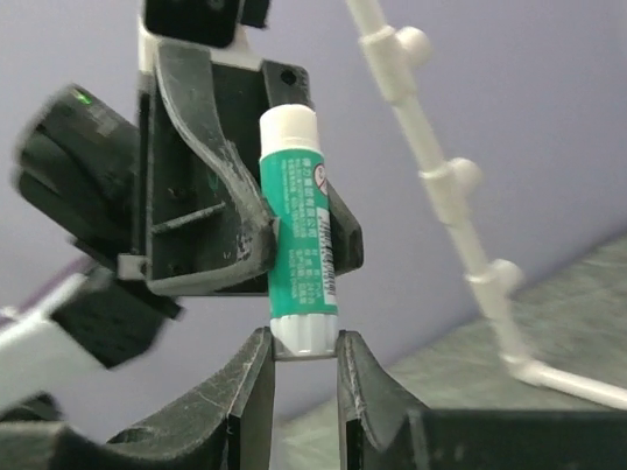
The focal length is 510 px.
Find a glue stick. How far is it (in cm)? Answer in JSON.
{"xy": [298, 223], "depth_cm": 14.1}
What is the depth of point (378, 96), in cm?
66.6
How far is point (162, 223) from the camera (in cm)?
19.3
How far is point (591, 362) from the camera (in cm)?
66.6
